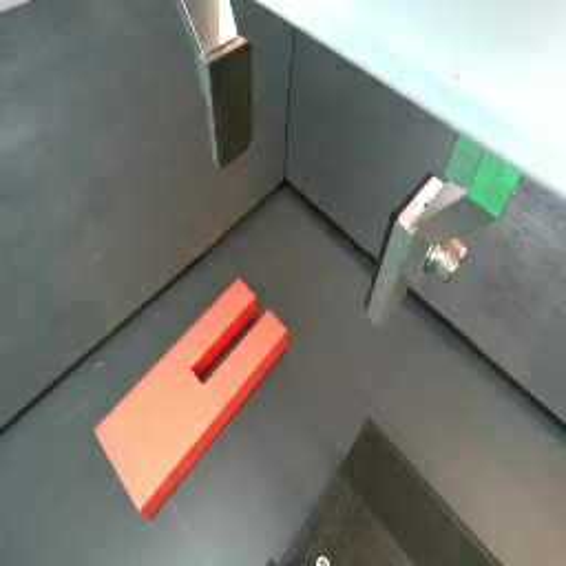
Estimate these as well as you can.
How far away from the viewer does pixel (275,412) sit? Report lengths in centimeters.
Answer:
29.1 cm
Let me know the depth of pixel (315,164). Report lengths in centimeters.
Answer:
38.7 cm
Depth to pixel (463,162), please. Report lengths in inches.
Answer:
3.8 in
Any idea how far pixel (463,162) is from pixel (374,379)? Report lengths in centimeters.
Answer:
22.8 cm
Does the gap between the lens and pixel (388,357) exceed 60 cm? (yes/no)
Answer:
no
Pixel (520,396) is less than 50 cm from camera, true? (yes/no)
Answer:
yes
